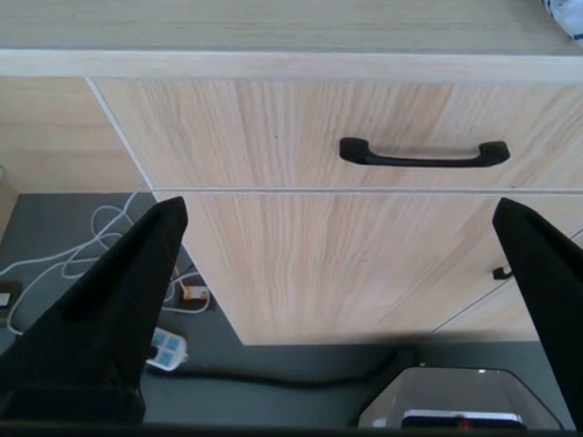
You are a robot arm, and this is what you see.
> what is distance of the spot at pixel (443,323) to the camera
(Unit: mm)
754 mm
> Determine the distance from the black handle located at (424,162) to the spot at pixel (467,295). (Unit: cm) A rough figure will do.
40 cm
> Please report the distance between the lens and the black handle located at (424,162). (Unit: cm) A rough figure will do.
27 cm
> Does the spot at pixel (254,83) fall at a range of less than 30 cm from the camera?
Yep
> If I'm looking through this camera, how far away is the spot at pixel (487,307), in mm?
654 mm
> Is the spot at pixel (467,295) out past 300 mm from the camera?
Yep
